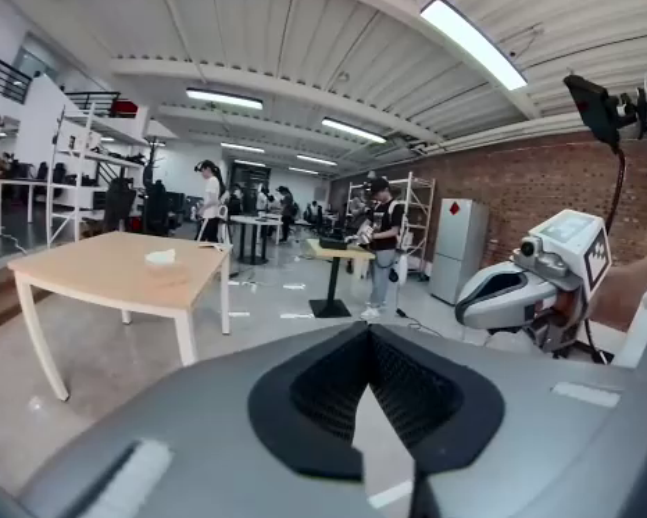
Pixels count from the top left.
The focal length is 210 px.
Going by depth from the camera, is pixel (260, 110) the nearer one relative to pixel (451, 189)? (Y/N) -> N
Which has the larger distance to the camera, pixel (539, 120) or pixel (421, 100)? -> pixel (421, 100)
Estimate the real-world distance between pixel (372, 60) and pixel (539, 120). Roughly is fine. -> roughly 2.2 metres
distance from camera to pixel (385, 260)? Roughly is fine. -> roughly 1.9 metres
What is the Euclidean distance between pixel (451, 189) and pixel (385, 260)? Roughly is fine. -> roughly 2.3 metres
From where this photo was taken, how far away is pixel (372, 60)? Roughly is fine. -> roughly 1.6 metres
